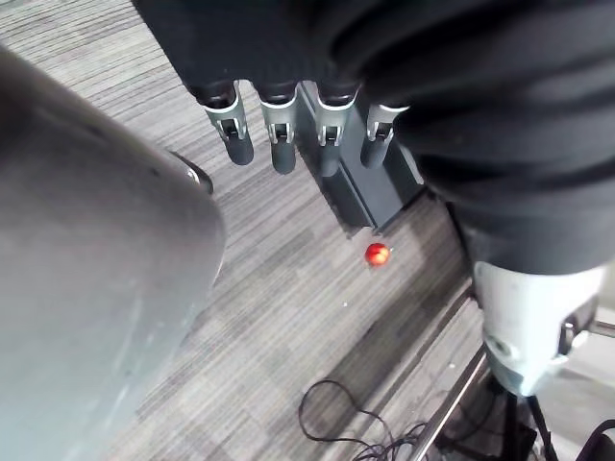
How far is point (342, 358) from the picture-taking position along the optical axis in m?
0.777

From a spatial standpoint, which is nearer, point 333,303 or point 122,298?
point 122,298

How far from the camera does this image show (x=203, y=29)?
0.069m

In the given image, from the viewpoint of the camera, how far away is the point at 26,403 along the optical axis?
84 millimetres

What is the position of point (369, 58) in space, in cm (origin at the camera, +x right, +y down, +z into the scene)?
(1.1, -3.8, 6.1)

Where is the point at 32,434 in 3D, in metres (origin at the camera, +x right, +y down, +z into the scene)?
(-0.088, 0.061, 0.088)

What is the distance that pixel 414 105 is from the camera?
0.064m

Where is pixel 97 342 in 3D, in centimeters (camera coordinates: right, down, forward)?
(-7.5, 3.6, 10.0)

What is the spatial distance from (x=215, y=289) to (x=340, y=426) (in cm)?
50.4

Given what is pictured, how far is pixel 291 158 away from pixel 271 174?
526 mm

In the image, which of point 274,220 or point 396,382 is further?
point 396,382

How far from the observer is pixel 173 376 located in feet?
1.903

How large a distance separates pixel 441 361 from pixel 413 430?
0.229 meters

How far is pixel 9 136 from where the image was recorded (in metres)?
0.079

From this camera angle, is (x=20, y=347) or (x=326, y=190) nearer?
(x=20, y=347)

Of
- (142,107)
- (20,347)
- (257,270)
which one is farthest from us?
(257,270)

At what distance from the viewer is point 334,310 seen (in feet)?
2.508

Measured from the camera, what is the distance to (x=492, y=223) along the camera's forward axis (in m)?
0.072

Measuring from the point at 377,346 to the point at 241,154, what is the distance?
79.5 cm

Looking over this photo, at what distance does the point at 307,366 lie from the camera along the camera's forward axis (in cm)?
72.5

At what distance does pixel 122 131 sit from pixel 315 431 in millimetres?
814

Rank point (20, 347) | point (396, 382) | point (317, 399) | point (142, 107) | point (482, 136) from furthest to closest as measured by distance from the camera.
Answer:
point (396, 382), point (317, 399), point (142, 107), point (20, 347), point (482, 136)

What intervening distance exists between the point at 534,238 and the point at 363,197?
1.837 ft
